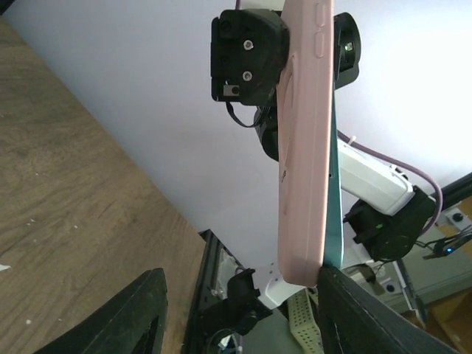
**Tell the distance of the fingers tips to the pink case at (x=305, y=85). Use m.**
0.076 metres.

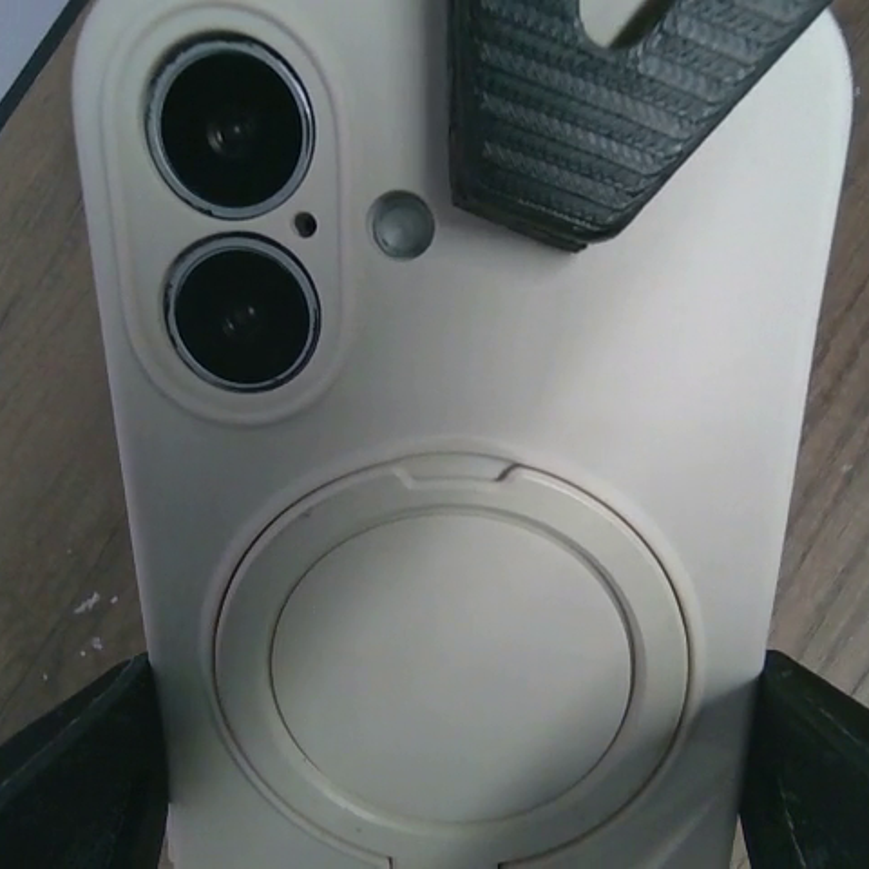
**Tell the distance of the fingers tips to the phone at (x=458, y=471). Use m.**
0.038 metres.

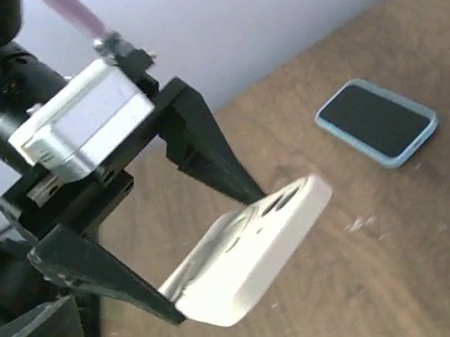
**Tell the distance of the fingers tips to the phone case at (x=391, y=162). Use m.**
0.434 metres.

